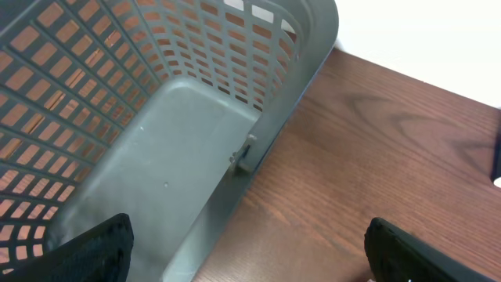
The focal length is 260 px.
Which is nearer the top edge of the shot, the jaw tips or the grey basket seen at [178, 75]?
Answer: The grey basket seen at [178, 75].
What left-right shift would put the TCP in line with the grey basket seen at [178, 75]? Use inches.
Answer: Left by 5 in.
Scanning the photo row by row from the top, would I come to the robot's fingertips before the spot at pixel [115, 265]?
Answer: Yes.
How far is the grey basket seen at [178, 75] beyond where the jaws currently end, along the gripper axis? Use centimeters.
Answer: 39 cm.
